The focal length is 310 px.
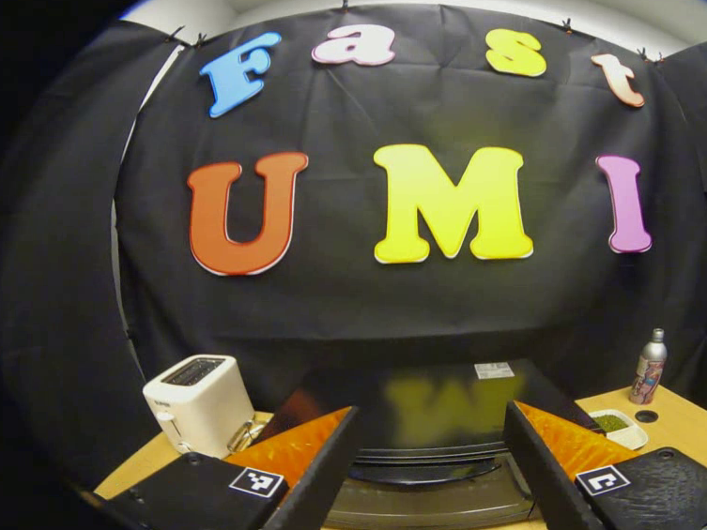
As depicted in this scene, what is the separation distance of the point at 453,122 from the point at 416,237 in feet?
1.160

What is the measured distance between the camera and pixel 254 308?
26.12 inches

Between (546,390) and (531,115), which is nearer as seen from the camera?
(546,390)

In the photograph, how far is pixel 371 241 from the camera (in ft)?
2.123

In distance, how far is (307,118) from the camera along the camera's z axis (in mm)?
681

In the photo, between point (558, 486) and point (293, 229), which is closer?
point (558, 486)

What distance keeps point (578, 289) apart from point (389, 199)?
20.38 inches

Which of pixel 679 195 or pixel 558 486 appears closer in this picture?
pixel 558 486

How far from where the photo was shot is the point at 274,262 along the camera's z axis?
2.187ft

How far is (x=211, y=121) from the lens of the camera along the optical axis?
2.300 ft

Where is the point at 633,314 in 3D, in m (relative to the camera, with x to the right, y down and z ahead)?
(0.746, 0.146, 0.539)

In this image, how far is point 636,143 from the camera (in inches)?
21.19

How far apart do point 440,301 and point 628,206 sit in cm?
61.1

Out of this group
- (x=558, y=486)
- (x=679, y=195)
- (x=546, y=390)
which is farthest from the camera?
(x=679, y=195)

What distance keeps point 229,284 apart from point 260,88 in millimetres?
611

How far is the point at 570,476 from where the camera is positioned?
0.053 meters

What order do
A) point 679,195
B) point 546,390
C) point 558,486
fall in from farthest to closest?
point 679,195 > point 546,390 > point 558,486

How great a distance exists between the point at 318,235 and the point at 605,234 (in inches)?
27.82

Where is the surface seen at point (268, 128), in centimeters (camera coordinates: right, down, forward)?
(-24.5, -39.4, 68.9)

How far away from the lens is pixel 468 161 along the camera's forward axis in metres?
0.635

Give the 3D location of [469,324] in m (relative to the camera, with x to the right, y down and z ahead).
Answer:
(0.251, 0.148, 0.608)

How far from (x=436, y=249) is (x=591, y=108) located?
704 mm

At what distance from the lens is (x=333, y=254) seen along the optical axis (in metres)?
0.654
